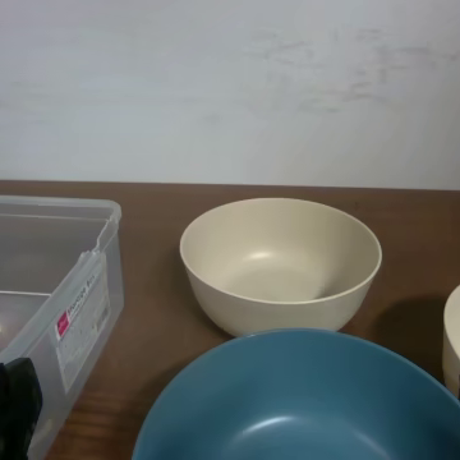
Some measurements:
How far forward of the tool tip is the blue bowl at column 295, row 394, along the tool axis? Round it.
I'd say 12 cm.
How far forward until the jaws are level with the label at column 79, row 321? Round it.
I'd say 16 cm.
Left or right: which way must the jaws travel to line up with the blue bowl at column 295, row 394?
Easy: right.
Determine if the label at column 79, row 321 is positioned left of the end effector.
yes
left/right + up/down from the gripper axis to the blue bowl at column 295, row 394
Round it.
Move 4 cm to the right and 13 cm down.
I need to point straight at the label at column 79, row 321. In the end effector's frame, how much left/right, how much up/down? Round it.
In the tool frame, pointing the fingers straight at the label at column 79, row 321 calls for a shift of 11 cm to the left and 10 cm down.
